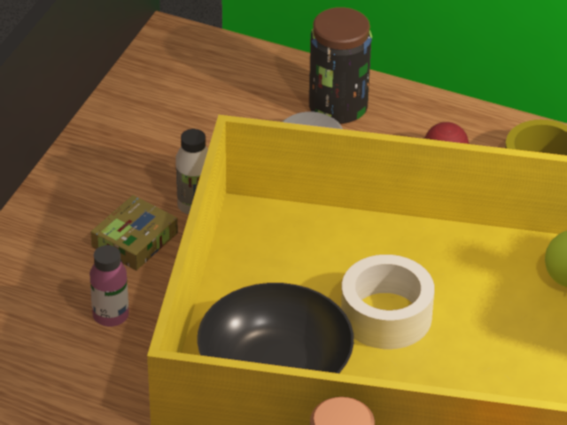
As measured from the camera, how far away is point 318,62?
2587 mm

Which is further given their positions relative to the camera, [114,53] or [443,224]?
[114,53]

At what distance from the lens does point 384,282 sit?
2.411 meters

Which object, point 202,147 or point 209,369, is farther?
point 202,147

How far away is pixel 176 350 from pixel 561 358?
43.7cm

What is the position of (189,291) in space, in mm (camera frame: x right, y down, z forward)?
(-107, 90, 2349)

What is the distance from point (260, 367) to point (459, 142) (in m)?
0.514

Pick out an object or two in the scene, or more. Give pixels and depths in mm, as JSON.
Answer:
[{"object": "bowl", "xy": [278, 328], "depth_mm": 2369}, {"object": "box", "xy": [135, 231], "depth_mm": 2459}]

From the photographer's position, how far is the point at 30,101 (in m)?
2.513

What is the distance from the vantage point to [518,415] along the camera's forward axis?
2152 millimetres

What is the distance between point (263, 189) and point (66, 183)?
24.7 cm

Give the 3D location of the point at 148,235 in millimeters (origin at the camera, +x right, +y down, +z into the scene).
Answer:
(-160, 28, 2453)

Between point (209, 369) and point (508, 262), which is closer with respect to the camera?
point (209, 369)

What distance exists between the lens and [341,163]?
248.0 centimetres

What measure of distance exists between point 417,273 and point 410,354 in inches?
3.80

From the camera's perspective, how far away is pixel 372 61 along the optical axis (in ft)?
10.073

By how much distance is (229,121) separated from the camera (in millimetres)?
2465

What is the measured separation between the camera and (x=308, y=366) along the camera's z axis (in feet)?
7.646
